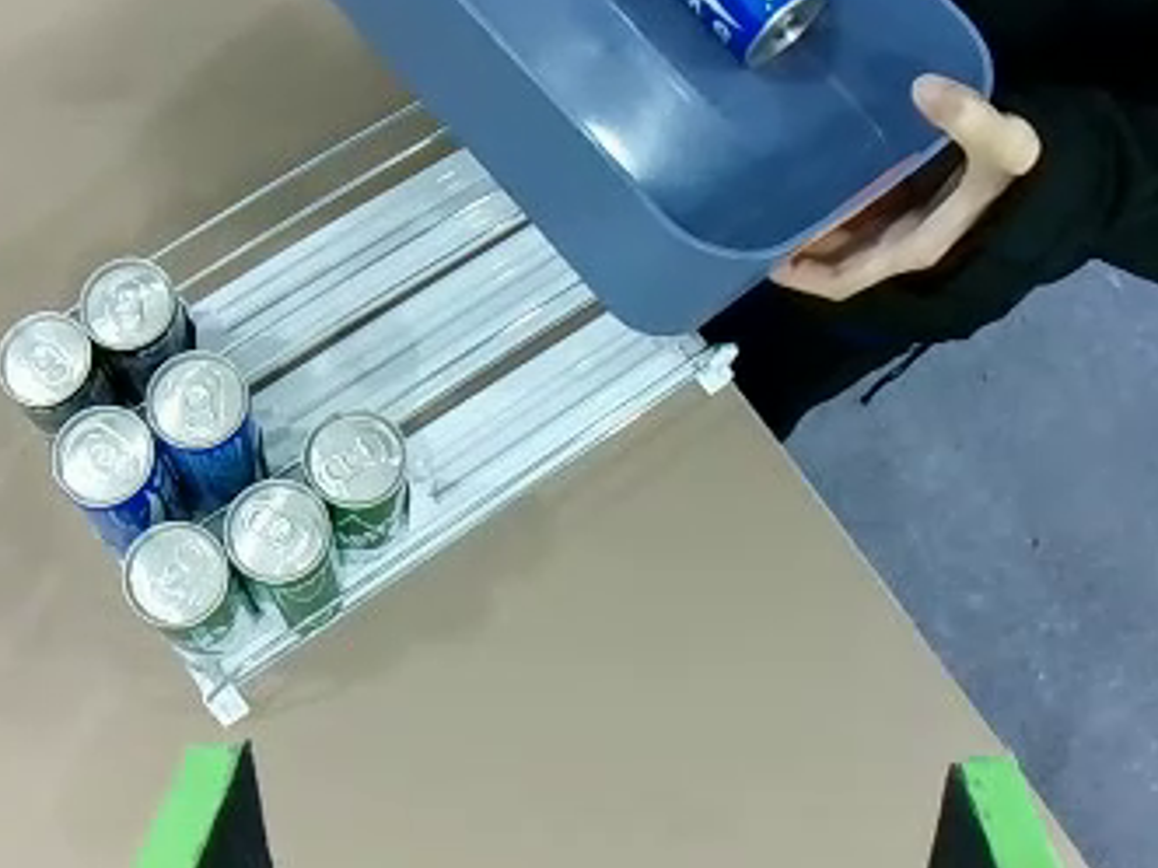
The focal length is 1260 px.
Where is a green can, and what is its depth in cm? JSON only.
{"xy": [355, 453], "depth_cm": 61.4}
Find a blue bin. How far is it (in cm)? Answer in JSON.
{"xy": [603, 169], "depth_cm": 49.1}
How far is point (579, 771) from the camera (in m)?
0.716
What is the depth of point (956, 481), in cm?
181.9
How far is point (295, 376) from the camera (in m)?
0.760
